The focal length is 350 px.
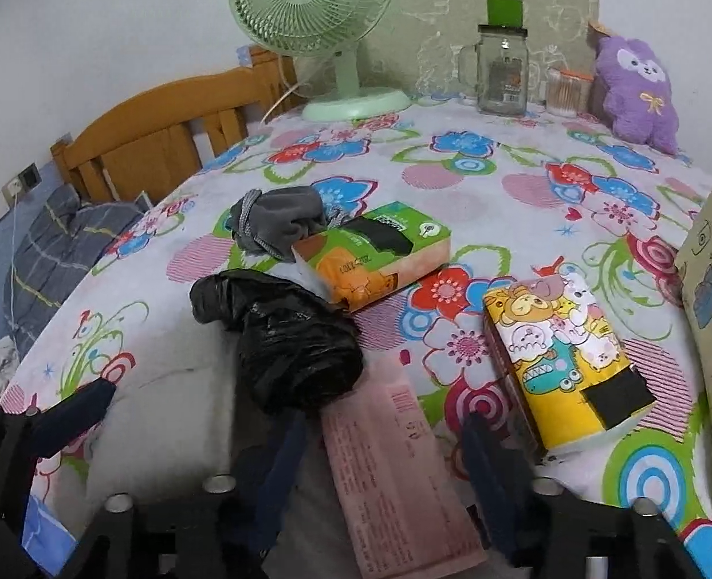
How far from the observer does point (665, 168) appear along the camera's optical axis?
11.85 inches

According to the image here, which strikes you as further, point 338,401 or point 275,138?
point 275,138

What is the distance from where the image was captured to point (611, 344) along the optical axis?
0.362 feet

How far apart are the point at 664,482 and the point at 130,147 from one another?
44.14 inches

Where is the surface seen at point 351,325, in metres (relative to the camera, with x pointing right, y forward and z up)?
(-0.002, 0.137, -0.014)

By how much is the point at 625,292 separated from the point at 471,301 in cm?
9.8

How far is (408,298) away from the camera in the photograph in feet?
0.592

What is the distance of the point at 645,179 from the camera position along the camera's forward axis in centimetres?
27.1

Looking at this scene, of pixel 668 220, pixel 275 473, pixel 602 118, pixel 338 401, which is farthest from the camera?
pixel 602 118

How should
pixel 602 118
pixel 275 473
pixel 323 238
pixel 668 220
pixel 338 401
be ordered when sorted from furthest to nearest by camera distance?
1. pixel 602 118
2. pixel 668 220
3. pixel 323 238
4. pixel 338 401
5. pixel 275 473

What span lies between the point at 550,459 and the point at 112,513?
0.134 metres

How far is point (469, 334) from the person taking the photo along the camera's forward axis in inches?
6.21

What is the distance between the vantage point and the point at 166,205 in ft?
1.115

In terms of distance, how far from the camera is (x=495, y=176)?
0.279 meters

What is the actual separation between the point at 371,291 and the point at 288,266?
7.1 cm

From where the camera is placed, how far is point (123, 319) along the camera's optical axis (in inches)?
8.21

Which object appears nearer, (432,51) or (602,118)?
(602,118)

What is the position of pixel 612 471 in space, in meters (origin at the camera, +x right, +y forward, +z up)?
(0.098, 0.095, -0.068)

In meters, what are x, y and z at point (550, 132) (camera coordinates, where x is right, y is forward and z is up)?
(0.244, 0.376, 0.212)

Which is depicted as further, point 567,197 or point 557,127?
point 557,127

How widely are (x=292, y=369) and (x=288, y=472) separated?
0.039m

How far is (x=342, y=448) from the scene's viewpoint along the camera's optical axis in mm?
117

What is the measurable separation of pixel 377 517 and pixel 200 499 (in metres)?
0.058
